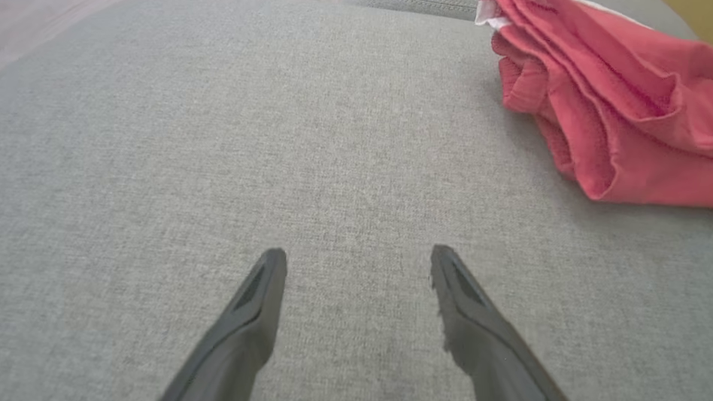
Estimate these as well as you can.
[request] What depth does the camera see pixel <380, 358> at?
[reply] Looks like 12.5 cm.
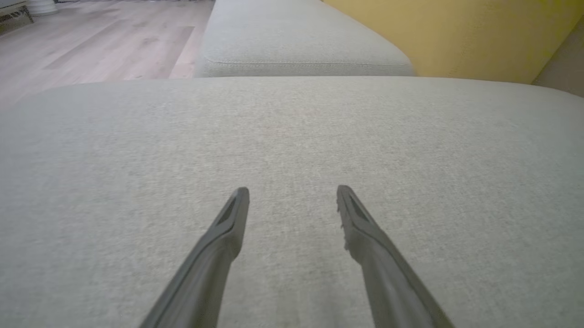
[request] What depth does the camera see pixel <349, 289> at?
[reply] Looks like 12.3 cm.
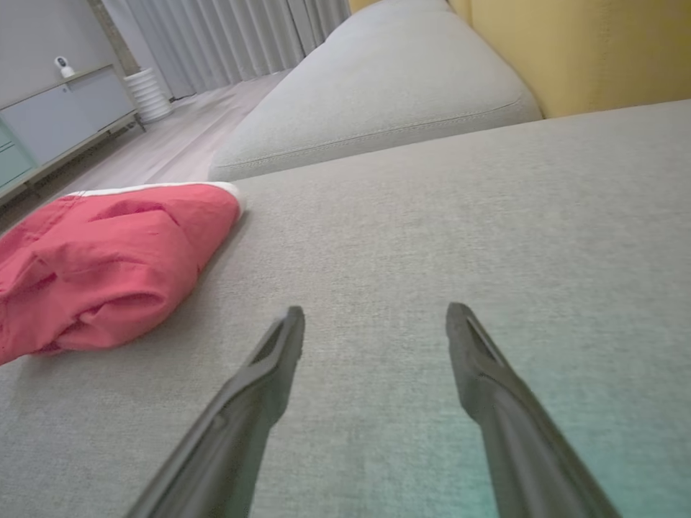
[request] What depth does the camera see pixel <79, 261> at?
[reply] Looks like 17.8 cm.
